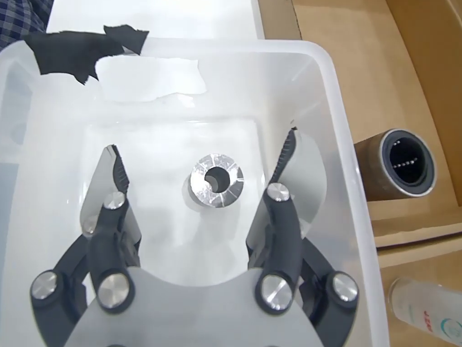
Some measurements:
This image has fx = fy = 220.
> Should the box at (x=400, y=25) be moved right or left so that it lands in the horizontal middle of the photo?
left
> With the gripper fingers opening to 2.4 cm, is the silver metal cylinder at (x=215, y=181) narrow enough to fit between them?
no
> For the box at (x=400, y=25) to end up at the silver metal cylinder at (x=215, y=181), does it shift right or left?
left
> Image-space vertical direction needed to move the silver metal cylinder at (x=215, y=181) onto the box at (x=400, y=25): up or down?
up
